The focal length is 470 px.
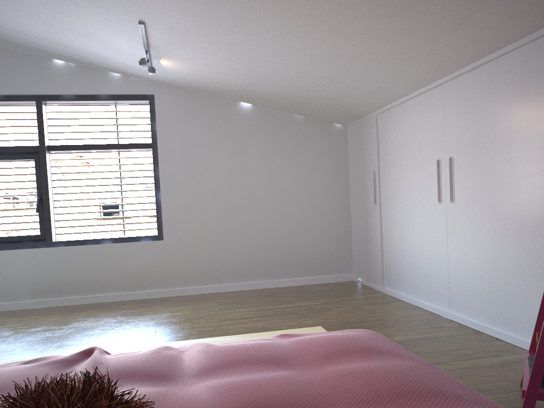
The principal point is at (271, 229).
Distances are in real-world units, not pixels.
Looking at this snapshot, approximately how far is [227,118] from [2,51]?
7.43ft

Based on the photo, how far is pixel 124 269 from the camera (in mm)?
4890

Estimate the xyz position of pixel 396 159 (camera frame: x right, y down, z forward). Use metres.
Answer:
(1.12, -0.64, 4.24)

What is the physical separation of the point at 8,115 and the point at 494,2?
450 cm

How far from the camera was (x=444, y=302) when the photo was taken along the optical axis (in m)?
3.60

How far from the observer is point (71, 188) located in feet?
16.1

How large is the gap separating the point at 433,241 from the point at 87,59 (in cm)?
357

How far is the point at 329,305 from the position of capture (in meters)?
4.15

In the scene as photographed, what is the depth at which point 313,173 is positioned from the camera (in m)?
5.25

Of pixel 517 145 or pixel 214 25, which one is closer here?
pixel 517 145

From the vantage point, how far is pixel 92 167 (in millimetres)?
4950

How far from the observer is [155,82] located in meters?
4.88

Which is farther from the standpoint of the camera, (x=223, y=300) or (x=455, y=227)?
(x=223, y=300)

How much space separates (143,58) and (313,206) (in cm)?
236

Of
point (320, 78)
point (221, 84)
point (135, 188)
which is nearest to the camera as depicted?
point (320, 78)

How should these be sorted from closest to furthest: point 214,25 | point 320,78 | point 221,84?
point 214,25
point 320,78
point 221,84

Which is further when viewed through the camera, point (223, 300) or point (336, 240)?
point (336, 240)

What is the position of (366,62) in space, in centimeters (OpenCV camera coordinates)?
(68, -119, 335)

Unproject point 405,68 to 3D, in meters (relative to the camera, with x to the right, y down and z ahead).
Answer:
(0.94, -1.14, 3.33)

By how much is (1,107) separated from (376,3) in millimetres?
3987

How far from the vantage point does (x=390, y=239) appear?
4446 mm

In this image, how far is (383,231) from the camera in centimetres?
460

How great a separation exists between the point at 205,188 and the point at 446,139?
2.55 meters
